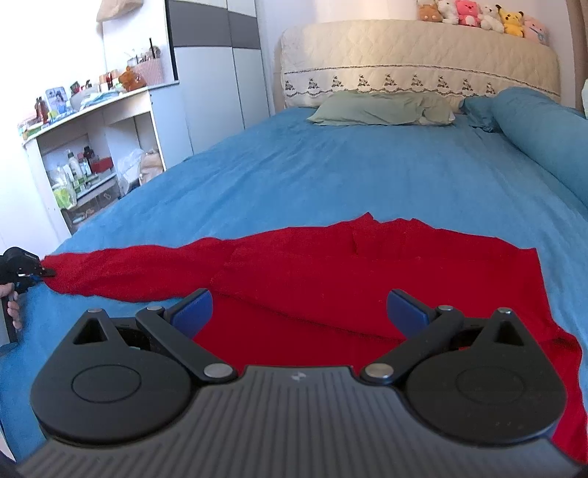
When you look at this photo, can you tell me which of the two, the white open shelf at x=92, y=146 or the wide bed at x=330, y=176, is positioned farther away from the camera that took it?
The white open shelf

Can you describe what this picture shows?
A red long-sleeved garment is laid out on a blue-covered bed with black gripper jaws in the foreground, another gripper at the left holding the end of a sleeve, and a shelf, pillows and plush toys in the background.

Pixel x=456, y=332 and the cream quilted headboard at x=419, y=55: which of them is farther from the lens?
The cream quilted headboard at x=419, y=55

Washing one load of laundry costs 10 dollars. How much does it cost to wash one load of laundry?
It costs 10 dollars.

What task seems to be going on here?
Folding or spreading out a garment.

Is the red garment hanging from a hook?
No, it's lying on the bed.

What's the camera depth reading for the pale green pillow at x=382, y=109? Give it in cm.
105.3 centimeters

